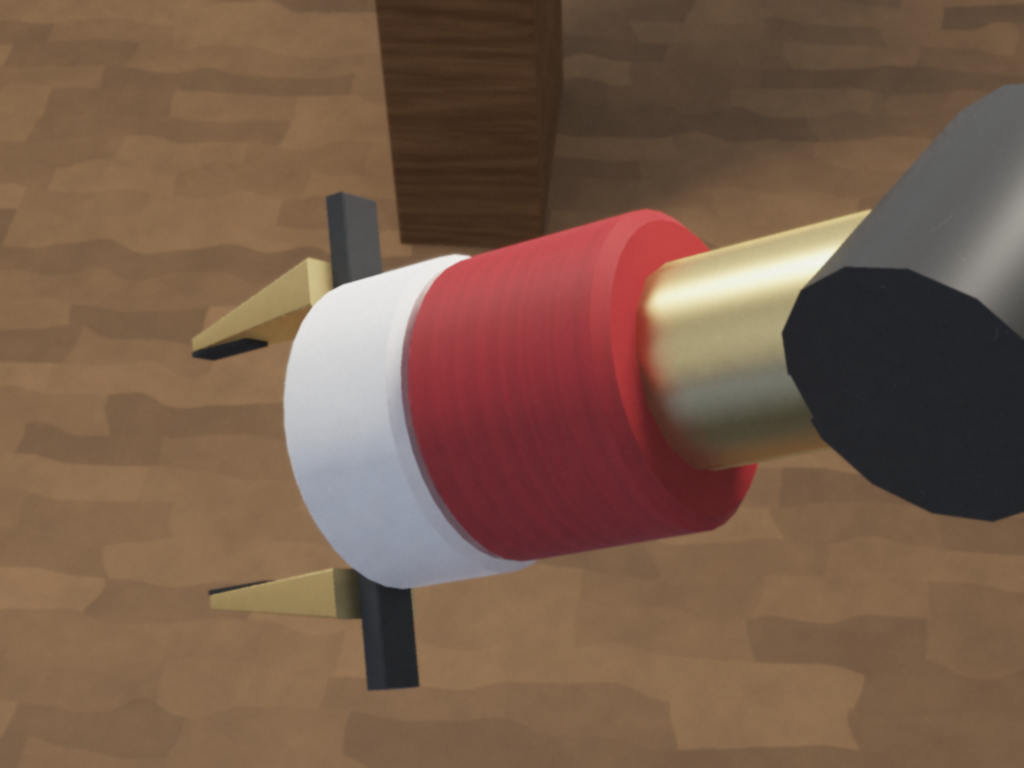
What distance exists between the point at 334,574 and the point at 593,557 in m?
1.416

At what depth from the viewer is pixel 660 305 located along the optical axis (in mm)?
391

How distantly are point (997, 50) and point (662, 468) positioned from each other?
6.988 feet

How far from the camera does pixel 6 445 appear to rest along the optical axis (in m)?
1.979

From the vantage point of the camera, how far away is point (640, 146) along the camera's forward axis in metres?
2.283

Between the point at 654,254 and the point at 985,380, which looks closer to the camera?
the point at 985,380

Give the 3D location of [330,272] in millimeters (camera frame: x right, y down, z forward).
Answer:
(-45, -27, 462)

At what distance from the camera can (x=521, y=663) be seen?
176.2cm

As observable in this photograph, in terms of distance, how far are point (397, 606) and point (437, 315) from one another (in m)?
0.079

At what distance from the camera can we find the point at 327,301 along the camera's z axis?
1.441 feet

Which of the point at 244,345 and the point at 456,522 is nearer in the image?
the point at 456,522

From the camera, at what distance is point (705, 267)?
0.392 metres

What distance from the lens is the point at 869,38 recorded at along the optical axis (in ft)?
7.933

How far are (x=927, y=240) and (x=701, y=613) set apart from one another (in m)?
1.478

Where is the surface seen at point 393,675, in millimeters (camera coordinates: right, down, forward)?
(-28, 69, 443)

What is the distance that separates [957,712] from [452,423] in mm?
1401

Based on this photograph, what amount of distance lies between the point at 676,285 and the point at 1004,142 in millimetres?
73

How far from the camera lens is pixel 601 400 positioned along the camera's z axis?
38.1 cm

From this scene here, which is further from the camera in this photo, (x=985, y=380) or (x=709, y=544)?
(x=709, y=544)

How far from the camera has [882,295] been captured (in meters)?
0.343

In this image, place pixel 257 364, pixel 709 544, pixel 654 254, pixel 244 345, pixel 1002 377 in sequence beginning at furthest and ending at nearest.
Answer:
pixel 257 364, pixel 709 544, pixel 244 345, pixel 654 254, pixel 1002 377

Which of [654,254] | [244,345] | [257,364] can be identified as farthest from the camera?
[257,364]

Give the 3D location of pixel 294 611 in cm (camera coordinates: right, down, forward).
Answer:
(-5.2, 5.5, 45.2)
